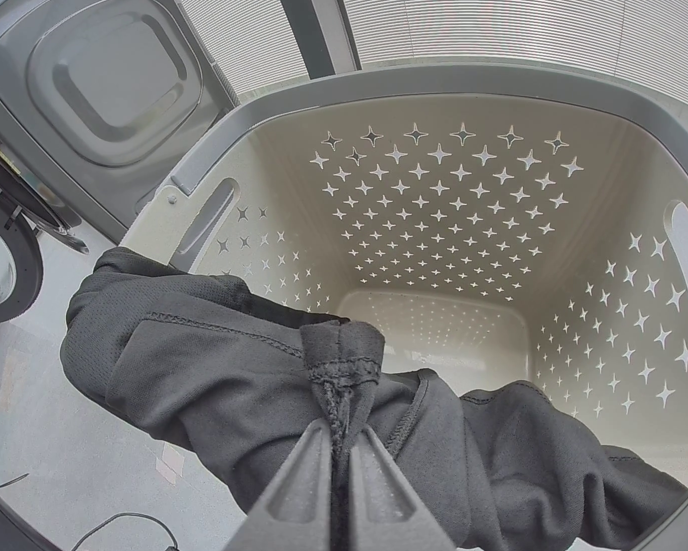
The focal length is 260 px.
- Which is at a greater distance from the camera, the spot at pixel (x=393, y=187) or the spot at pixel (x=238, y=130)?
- The spot at pixel (x=393, y=187), it's more distant.
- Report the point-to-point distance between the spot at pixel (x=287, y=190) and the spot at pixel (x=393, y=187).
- roughly 11.5 cm
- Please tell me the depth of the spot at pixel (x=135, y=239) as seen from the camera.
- I'd say 15.3 cm.
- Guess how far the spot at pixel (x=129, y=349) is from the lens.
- Maybe 9.1 cm.
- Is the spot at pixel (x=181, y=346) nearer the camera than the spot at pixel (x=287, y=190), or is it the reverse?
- Pretty sure it's the spot at pixel (x=181, y=346).
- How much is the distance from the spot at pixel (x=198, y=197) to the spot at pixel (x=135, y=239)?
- That's roughly 6.7 cm.
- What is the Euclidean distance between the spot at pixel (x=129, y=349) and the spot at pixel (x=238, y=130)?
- I'd say 21.0 cm.
